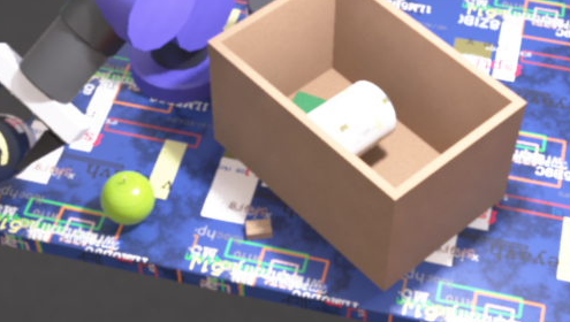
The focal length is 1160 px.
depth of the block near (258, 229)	1.3 meters
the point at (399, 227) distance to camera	1.2 meters
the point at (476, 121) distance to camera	1.3 meters
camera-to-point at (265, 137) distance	1.3 meters
